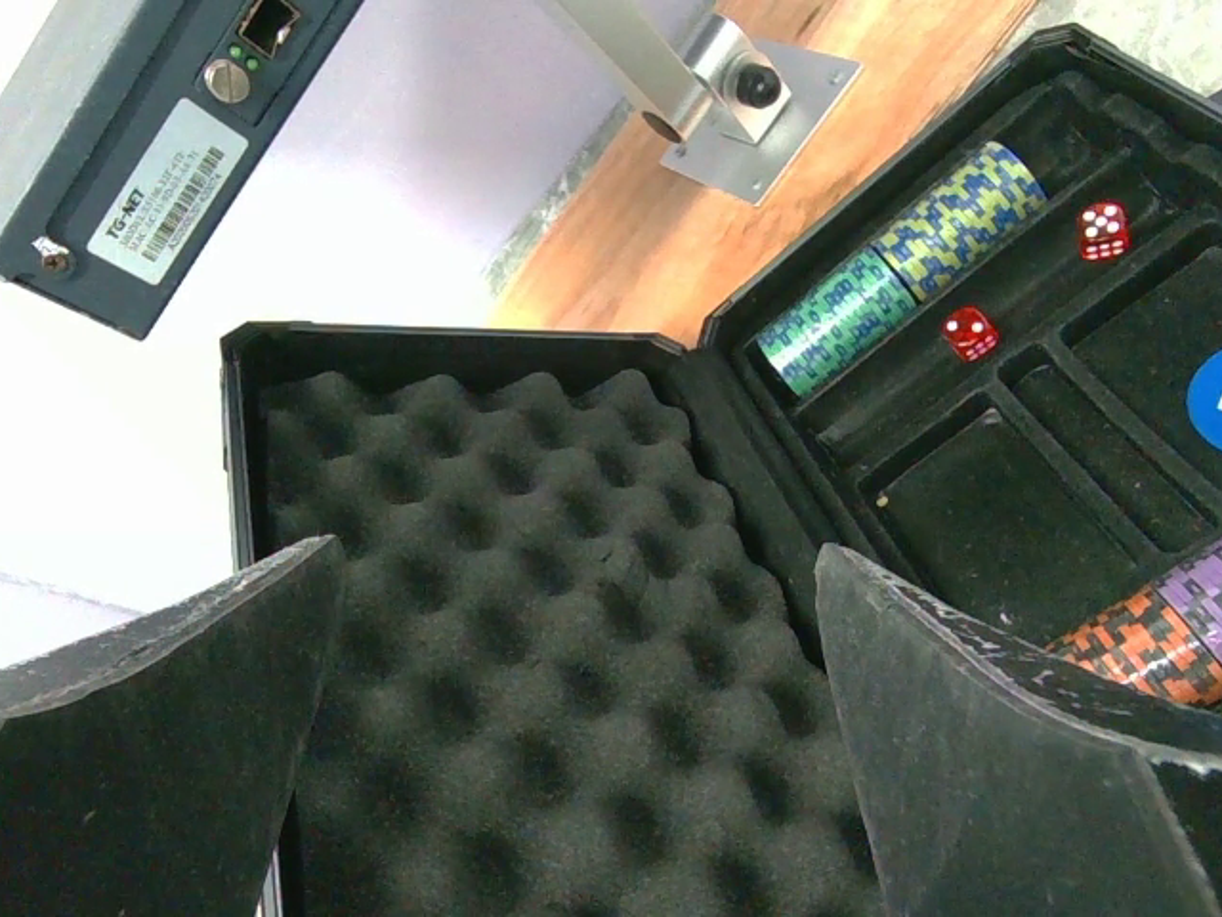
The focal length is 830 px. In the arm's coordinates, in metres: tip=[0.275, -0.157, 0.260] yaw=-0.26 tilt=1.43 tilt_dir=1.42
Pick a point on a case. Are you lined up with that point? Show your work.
Case: pixel (1014, 476)
Spot straight below the gripper: (954, 751)
Gap right in the image ≈ 0.044 m
Gap up in the image ≈ 0.105 m
Image right, in the arm's axes = (cos(yaw), sin(yaw)) = (cos(-0.26), sin(-0.26)) = (0.966, -0.257)
Image up, in the arm's axes = (-sin(yaw), cos(yaw)) = (0.257, 0.966)
Move = gap right × image right + gap up × image up = 0.044 × (0.966, -0.257) + 0.105 × (0.257, 0.966) = (0.069, 0.090) m
Goal = tip + move = (0.275, -0.157) + (0.069, 0.090) = (0.344, -0.067) m
Distance to move = √(0.069² + 0.090²) = 0.113 m
Lined up (within 0.02 m)? 0.113 ≥ 0.02, so no
